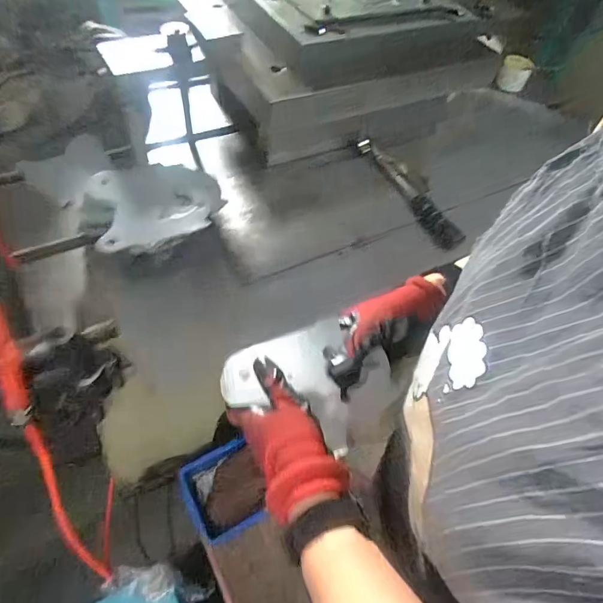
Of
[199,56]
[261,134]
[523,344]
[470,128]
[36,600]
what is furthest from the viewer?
[36,600]

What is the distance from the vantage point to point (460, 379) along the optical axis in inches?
9.73

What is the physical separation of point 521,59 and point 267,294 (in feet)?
2.680

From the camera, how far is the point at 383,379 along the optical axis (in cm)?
41.2

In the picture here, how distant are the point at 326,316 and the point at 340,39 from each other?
0.379 meters

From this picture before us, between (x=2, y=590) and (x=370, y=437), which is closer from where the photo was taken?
(x=370, y=437)

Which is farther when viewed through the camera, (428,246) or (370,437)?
(428,246)

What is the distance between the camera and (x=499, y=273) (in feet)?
0.840

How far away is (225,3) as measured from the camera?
679 millimetres

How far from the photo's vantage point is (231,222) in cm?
63.0

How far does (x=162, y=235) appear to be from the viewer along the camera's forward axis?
50.0 centimetres

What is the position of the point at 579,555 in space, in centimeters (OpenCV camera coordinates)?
(10.0, 9.2, 15.5)

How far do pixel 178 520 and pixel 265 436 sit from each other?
0.998m

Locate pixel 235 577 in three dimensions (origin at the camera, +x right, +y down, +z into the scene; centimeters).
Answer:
(-17.0, 70.9, 110.3)

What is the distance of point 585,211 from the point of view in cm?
22.4

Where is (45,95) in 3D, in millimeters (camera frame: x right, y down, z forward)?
(-410, -330, 687)

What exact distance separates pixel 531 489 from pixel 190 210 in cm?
45.2

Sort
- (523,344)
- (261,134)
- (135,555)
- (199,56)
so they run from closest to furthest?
(523,344) → (199,56) → (261,134) → (135,555)

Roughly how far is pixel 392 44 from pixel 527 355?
1.841 ft

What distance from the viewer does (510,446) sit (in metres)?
0.193

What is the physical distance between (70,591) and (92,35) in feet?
4.772

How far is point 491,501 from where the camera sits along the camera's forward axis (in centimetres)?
19.4
